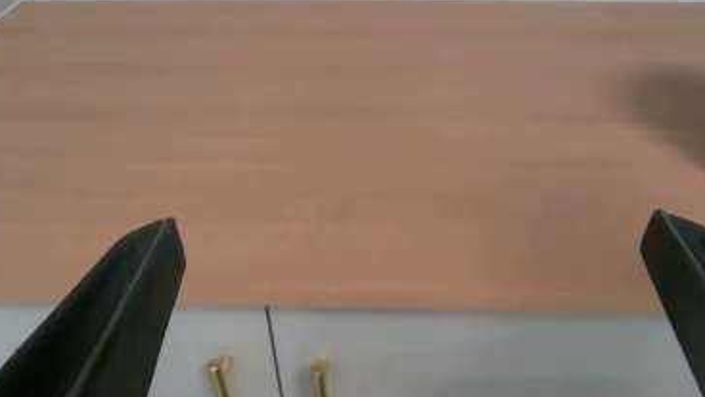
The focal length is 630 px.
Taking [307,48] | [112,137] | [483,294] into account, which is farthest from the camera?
[307,48]

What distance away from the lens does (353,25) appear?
0.84 m

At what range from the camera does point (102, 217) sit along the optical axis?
50.5 centimetres

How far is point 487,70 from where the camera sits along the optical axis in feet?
2.37

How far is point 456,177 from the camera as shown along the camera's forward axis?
0.54m

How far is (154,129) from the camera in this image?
62.1cm

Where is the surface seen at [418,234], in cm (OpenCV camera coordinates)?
(5.1, 2.8, 47.6)

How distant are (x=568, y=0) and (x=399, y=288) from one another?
66.1 centimetres

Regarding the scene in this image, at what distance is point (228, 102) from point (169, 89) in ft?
0.25

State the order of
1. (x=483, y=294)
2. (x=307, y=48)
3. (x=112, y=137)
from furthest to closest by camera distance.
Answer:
(x=307, y=48) → (x=112, y=137) → (x=483, y=294)

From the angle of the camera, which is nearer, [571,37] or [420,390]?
[420,390]

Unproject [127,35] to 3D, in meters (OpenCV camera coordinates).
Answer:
(-0.287, -0.206, 0.828)

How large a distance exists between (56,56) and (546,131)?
1.887ft

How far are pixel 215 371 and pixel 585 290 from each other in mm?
283

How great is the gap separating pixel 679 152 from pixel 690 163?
0.02m

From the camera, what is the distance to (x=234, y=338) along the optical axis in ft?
1.55

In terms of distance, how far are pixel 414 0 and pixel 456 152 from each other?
42.1 cm

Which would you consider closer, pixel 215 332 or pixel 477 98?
pixel 215 332

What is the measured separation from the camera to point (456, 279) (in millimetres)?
434

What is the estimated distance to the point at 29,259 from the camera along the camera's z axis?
46.7 centimetres

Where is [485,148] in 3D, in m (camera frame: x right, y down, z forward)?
(0.123, -0.045, 0.578)

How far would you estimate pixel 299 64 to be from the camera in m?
0.74

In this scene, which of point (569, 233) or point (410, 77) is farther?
point (410, 77)
